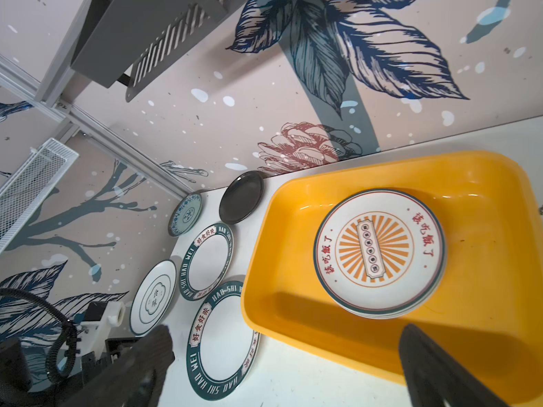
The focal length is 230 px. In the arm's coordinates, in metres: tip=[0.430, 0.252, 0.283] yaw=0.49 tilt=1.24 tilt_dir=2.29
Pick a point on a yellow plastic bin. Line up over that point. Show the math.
Yellow plastic bin: at (278, 286)
Where the gripper would land: (396, 377)
Offset right in the picture ≈ -0.175 m
Offset up in the picture ≈ 0.140 m
Picture right, in the arm's axes = (cos(yaw), sin(yaw)) = (cos(0.49), sin(0.49)) = (0.882, 0.471)
Picture up, in the arm's axes = (-sin(yaw), cos(yaw)) = (-0.471, 0.882)
Move = offset right · picture right + offset up · picture up = -0.175 · (0.882, 0.471) + 0.140 · (-0.471, 0.882) = (-0.220, 0.041) m
Goal = tip + move = (0.430, 0.252) + (-0.220, 0.041) = (0.210, 0.293) m
Length of the move = √((-0.220)² + 0.041²) = 0.224 m
Lined up before moving (within 0.02 m)? 0.224 ≥ 0.02, so no
